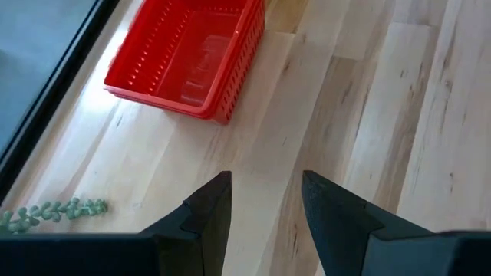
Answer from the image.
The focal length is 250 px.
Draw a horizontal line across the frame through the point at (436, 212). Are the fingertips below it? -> no
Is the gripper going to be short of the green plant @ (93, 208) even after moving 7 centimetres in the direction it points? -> yes
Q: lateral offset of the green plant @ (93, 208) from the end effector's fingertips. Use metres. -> 0.174 metres to the left
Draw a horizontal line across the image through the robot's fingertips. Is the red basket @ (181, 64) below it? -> no
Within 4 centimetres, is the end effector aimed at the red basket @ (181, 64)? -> no
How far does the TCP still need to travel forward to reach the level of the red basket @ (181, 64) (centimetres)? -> 19.6 centimetres
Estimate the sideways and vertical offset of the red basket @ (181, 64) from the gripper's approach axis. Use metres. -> 0.085 metres to the left, then 0.040 metres up
